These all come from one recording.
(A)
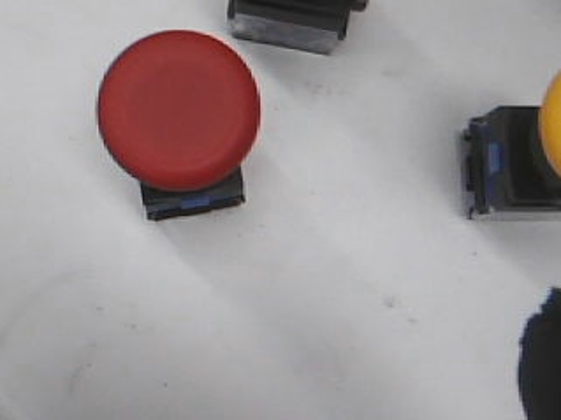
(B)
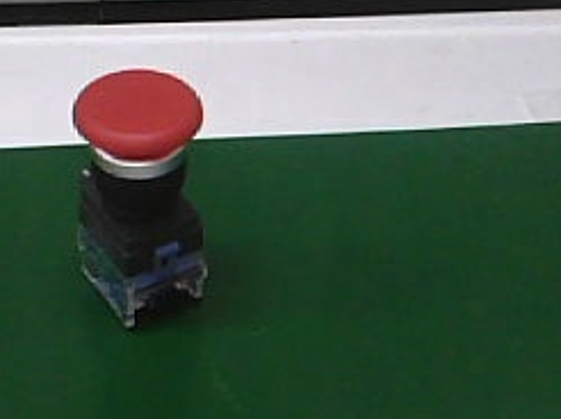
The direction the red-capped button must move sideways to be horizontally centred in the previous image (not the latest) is right.
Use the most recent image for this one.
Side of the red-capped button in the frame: left.
